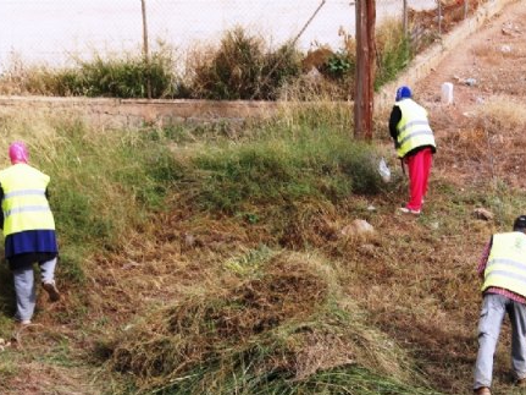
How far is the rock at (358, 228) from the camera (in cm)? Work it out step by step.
Edges: (341, 230), (374, 229)
Actual size ≈ 31.7 cm
Size in the image = √((374 - 341)² + (230 - 229)²) = 33 px
Focal length ≈ 1030 px
Distance from the camera = focal length · actual size / size in the image = 1030 · 31.7 / 33 = 989.4 cm
